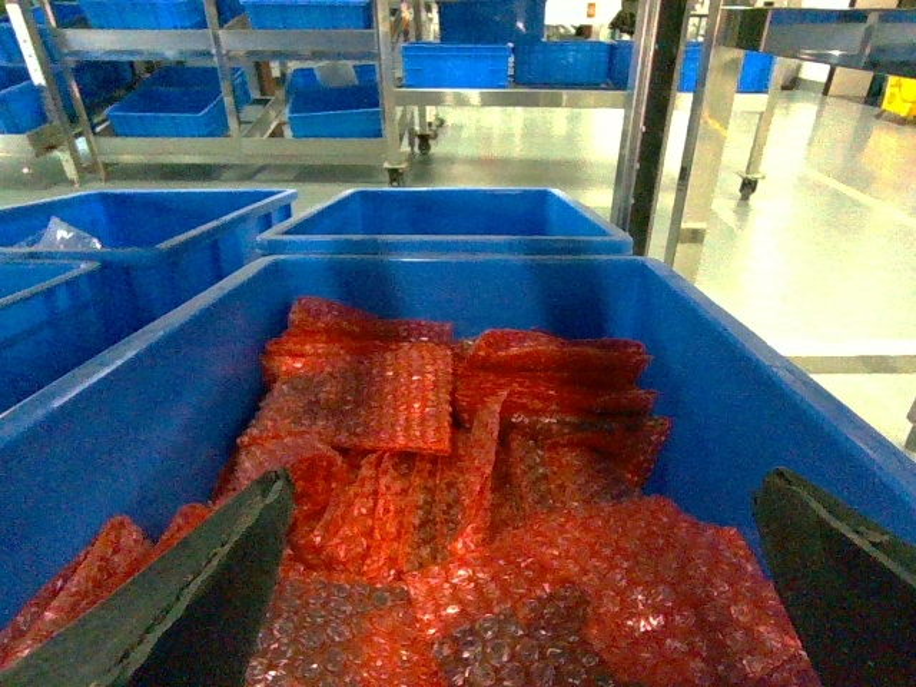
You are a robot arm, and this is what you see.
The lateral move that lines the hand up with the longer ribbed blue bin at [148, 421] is 17.9 centimeters to the left.
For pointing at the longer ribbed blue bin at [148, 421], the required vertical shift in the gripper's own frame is down.
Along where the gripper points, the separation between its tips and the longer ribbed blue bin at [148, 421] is 16.6 centimeters.
